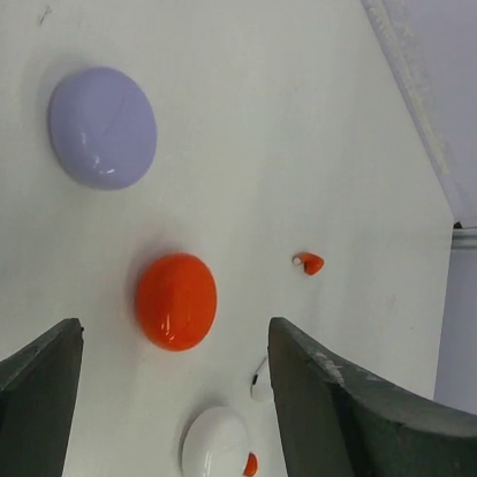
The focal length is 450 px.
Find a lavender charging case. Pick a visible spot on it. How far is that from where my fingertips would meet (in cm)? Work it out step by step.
Where the fingertips would meet: at (173, 327), depth ≈ 14.9 cm
Lavender charging case: at (101, 129), depth ≈ 17.4 cm
Ahead = object depth - fingertip depth = 17.4 - 14.9 = 2.5 cm
Right of the fingertips ≈ -2.8 cm
Down from the fingertips ≈ -7.3 cm
Total distance = √(ahead² + right² + down²) = √(2.5² + (-2.8)² + (-7.3)²) = 8.2 cm
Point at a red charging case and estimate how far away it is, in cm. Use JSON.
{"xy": [174, 301], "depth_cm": 20.9}
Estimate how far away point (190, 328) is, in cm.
21.9
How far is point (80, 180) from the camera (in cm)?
19.1
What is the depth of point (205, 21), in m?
0.250
